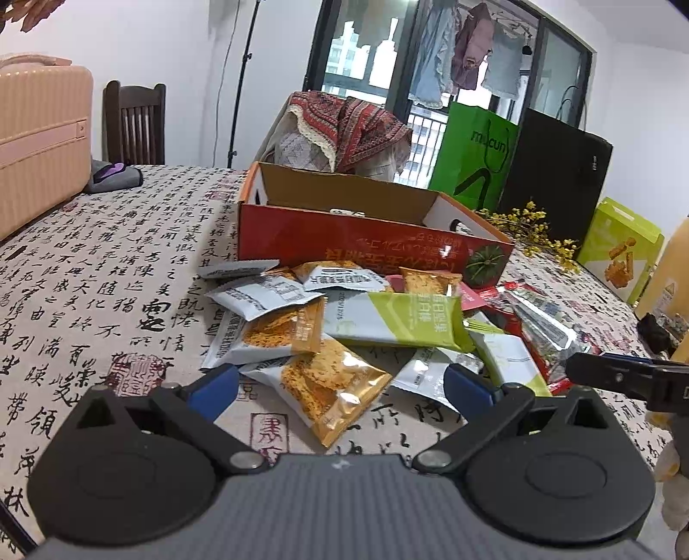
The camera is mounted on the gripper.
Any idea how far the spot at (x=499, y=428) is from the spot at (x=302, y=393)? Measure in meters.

0.127m

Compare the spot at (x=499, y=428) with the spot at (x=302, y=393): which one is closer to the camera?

the spot at (x=499, y=428)

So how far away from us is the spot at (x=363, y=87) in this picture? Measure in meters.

2.278m

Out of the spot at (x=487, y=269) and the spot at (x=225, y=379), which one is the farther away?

the spot at (x=487, y=269)

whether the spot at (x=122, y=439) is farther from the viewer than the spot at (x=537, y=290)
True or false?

false

